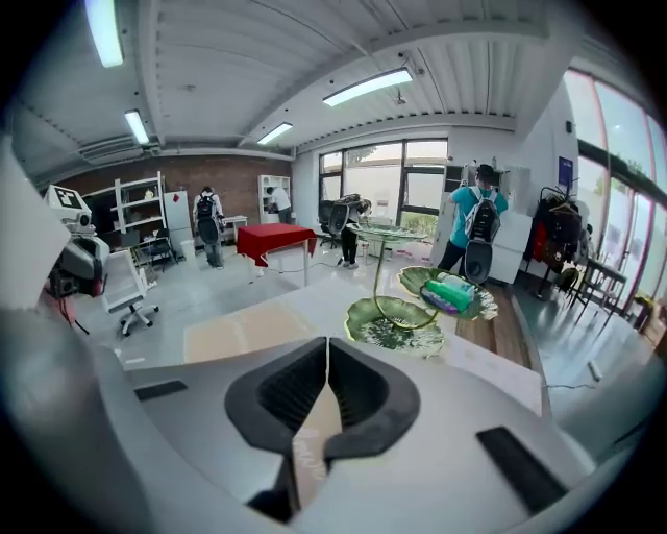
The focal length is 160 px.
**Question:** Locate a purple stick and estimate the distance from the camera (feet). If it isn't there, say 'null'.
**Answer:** null

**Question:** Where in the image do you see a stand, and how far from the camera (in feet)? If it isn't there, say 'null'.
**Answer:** (396,324), 1.2 feet

